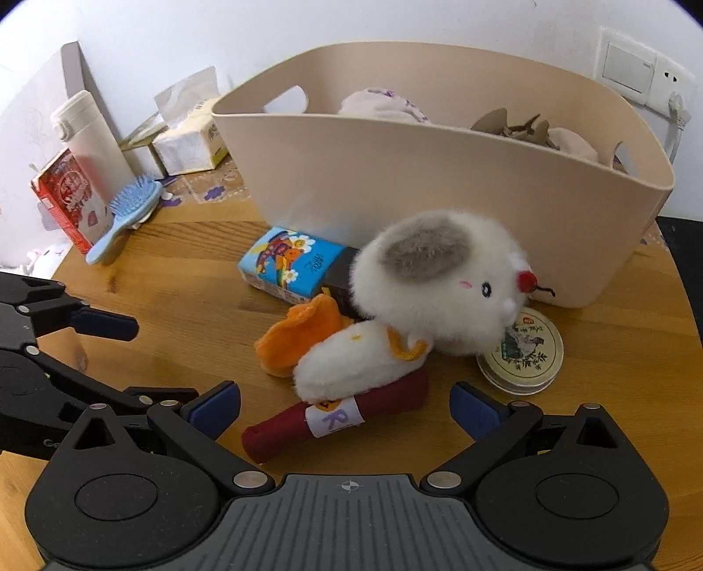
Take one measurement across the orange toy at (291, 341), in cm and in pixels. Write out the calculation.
Real size ≈ 5.6 cm
Edge pixels: (262, 366), (336, 303)
Size in pixels = sqrt((336 - 262)^2 + (366 - 303)^2) = 97 px
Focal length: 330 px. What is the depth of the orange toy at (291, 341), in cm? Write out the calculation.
Depth = focal length * real size / size in pixels = 330 * 5.6 / 97 = 19.1 cm
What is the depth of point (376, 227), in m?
0.191
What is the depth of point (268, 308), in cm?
22.9
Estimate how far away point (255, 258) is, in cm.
22.5
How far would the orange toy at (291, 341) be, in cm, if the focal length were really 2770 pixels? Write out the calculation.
Depth = focal length * real size / size in pixels = 2770 * 5.6 / 97 = 159.9 cm
